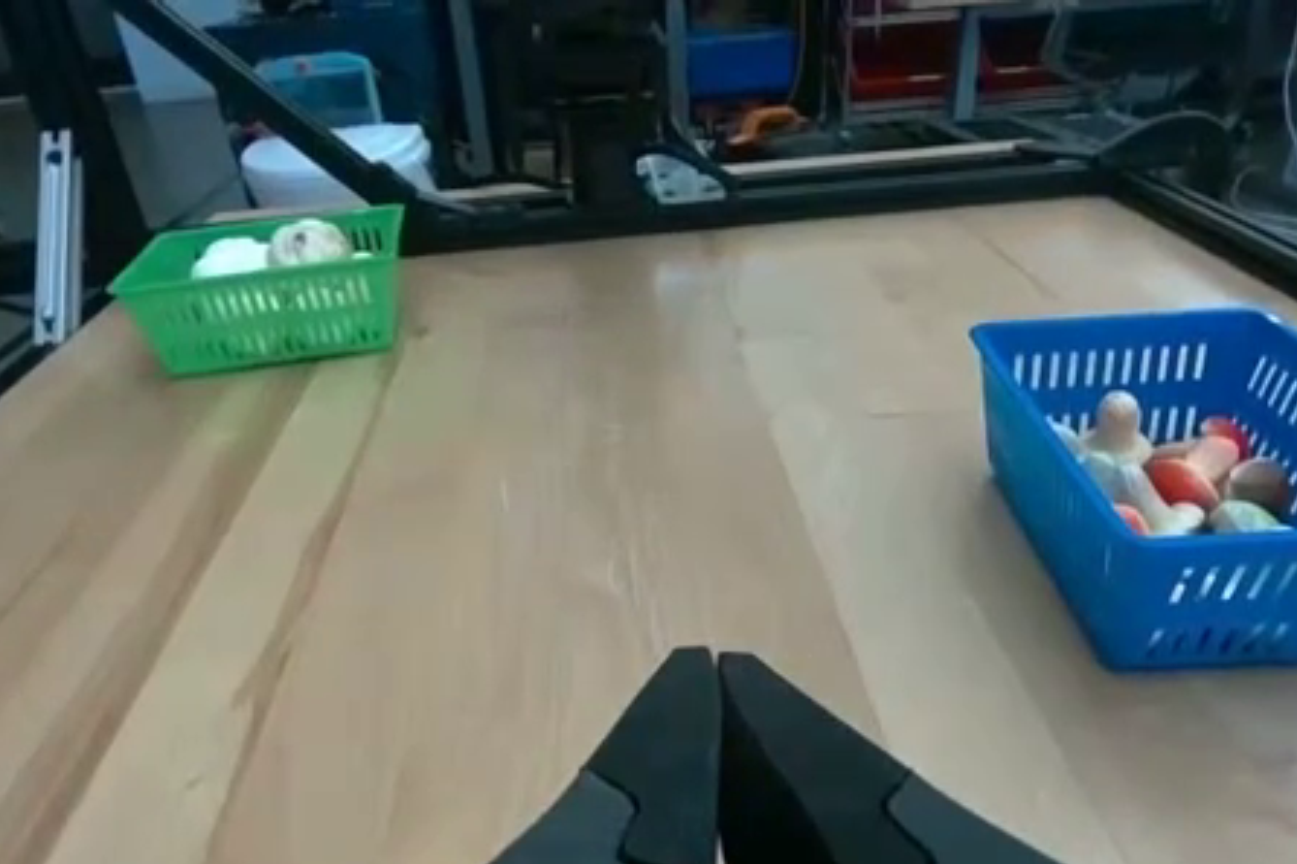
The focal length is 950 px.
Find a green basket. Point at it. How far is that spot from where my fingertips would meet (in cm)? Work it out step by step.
Where the fingertips would meet: pixel (723, 687), depth ~ 10.9 cm
Green basket: pixel (260, 318), depth ~ 51.4 cm
Forward = object depth - fingertip depth = 51.4 - 10.9 = 40.5 cm
Right of the fingertips ~ -21.4 cm
Down from the fingertips ~ -13.3 cm
Distance = sqrt(forward**2 + right**2 + down**2) = sqrt(40.5**2 + (-21.4)**2 + (-13.3)**2) = 47.7 cm
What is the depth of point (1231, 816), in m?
0.24
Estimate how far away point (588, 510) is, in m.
0.38
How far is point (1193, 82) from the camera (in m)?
3.28
